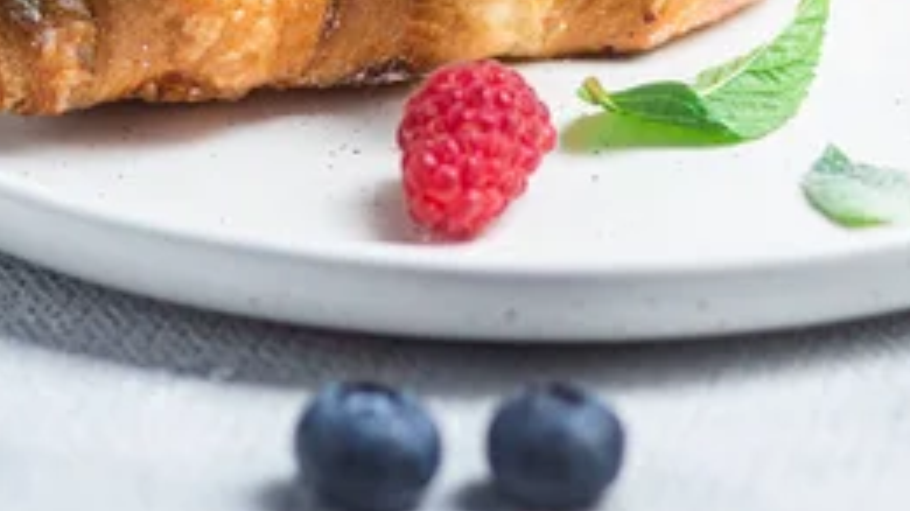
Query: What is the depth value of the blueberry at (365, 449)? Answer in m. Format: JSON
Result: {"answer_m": 0.55}
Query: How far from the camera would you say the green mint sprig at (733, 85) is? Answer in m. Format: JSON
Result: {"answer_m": 0.61}
